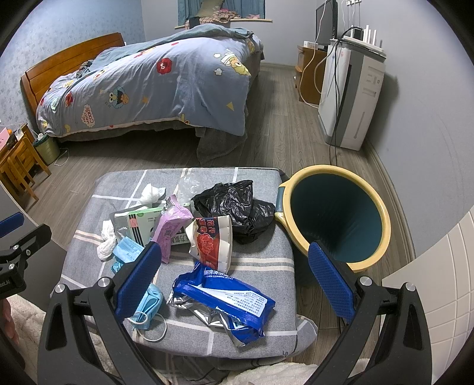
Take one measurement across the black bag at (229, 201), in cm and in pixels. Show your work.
Real size ≈ 12.9 cm
Edge pixels: (214, 184), (259, 234)
Size in the image = sqrt((259 - 214)^2 + (234 - 184)^2) = 67 px
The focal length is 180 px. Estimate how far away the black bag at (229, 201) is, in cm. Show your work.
Distance = focal length * real size / size in the image = 180 * 12.9 / 67 = 34.7 cm
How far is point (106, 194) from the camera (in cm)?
41.0
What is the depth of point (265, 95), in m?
1.43
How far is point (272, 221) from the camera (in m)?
0.34
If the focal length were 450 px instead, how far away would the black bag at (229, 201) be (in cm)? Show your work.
Distance = focal length * real size / size in the image = 450 * 12.9 / 67 = 86.6 cm
